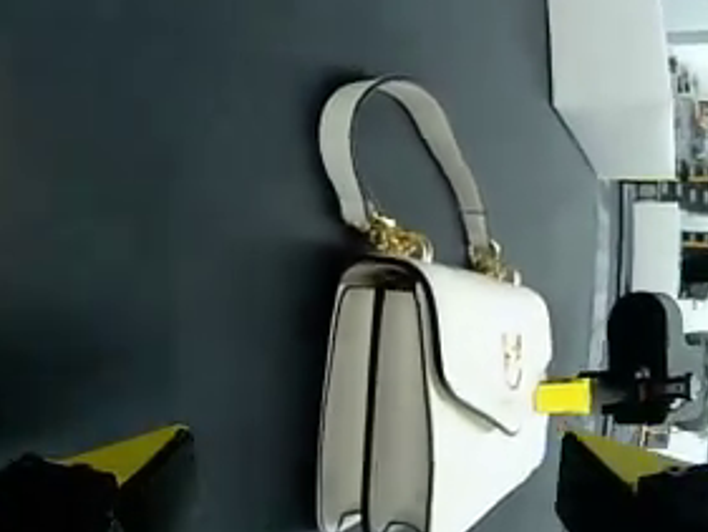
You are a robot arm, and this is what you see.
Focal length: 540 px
Figure out whether the spot at pixel column 578, row 482 or the spot at pixel column 265, row 107 is nearer the camera. Answer in a sentence.

The spot at pixel column 578, row 482 is the nearer one.

Say whether the spot at pixel column 134, row 412 is located less than 97 millimeters from the camera that shot this.

no

What's the z-distance of the spot at pixel column 69, row 384 from the camera? Tell me briefly.

Around 145 millimeters.

What's the camera's distance to the spot at pixel column 381, row 18? Tell me briefly.

280 millimeters, roughly.

Depth estimate for the spot at pixel column 422, row 137, please. Tell me briefly.

320 millimeters, roughly.

I need the actual distance from the spot at pixel column 422, row 137 to the spot at pixel column 381, row 18, not the on-screen one. Tell me briefly.

Somewhere around 78 millimeters.

